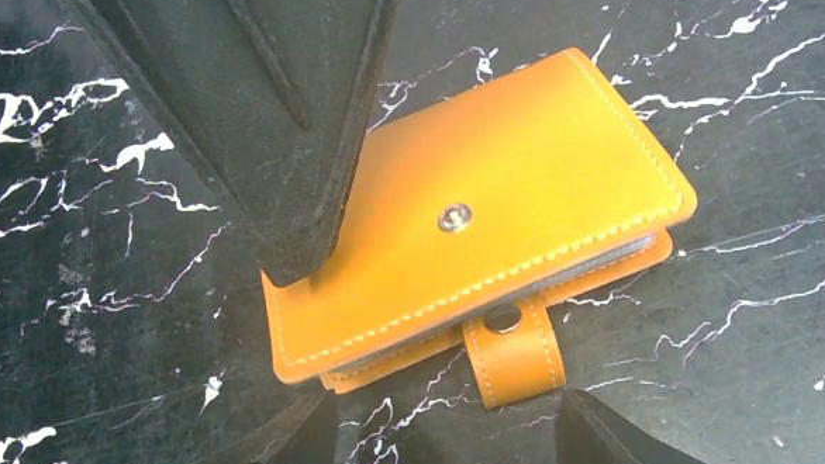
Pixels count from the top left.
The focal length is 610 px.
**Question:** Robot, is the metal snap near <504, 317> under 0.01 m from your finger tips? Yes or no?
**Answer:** No.

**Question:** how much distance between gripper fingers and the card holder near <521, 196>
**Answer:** 5.3 cm.

